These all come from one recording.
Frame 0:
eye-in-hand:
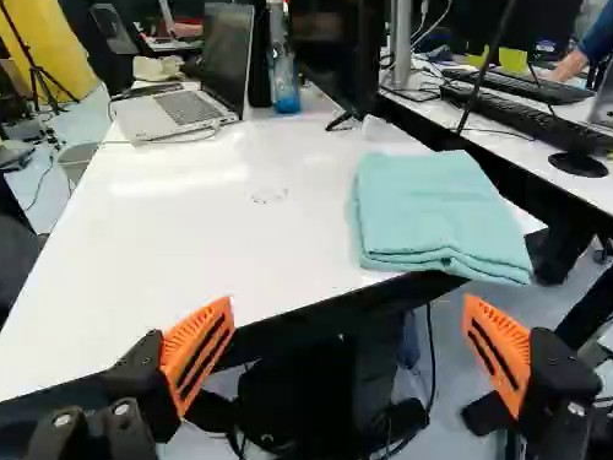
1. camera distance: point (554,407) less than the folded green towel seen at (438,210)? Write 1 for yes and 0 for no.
1
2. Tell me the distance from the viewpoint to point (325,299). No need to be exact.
Around 29 centimeters
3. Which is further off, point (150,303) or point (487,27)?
Point (487,27)
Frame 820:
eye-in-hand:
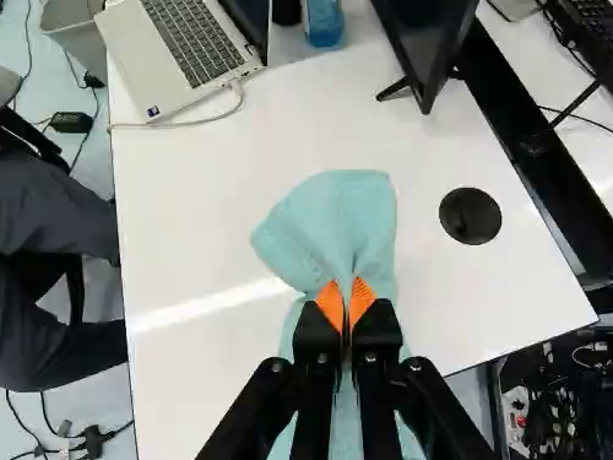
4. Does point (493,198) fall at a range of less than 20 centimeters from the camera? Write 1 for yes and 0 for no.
0
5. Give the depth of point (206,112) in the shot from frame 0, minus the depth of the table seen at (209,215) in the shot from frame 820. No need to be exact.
27 centimeters
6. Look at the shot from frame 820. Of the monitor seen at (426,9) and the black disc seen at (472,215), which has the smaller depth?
The monitor
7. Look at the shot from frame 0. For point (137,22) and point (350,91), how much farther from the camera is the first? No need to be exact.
Around 156 centimeters
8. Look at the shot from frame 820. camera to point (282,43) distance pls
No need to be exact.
Around 56 centimeters
